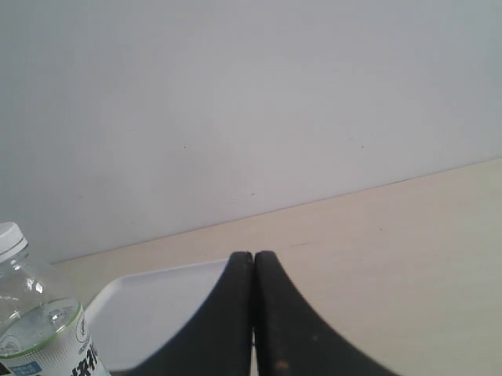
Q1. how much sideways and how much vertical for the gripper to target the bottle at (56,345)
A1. 14.0 cm to the left and 14.2 cm down

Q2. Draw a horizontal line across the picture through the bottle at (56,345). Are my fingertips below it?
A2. No

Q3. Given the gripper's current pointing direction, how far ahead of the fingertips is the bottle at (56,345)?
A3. About 12.2 cm

